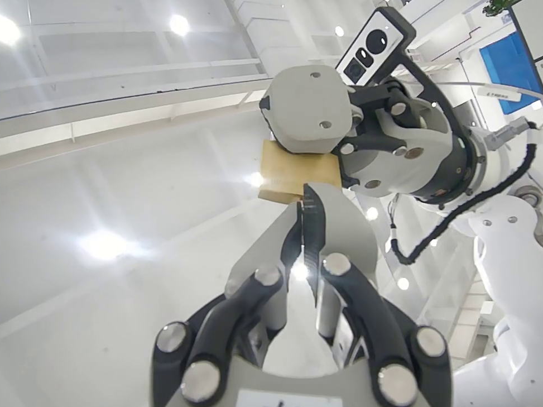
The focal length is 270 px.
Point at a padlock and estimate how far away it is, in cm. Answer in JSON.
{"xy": [287, 174], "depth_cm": 14.5}
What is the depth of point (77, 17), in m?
2.25
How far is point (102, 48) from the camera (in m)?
2.38
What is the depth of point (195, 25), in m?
3.00
